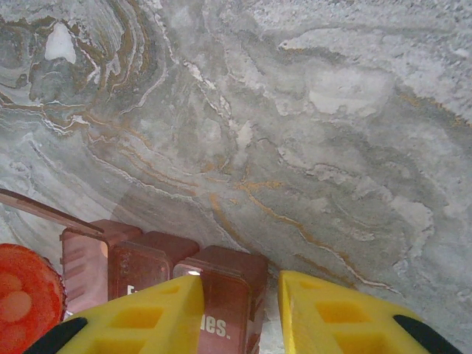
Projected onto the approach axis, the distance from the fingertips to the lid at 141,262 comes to 1.2 centimeters.
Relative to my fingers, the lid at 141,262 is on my left.
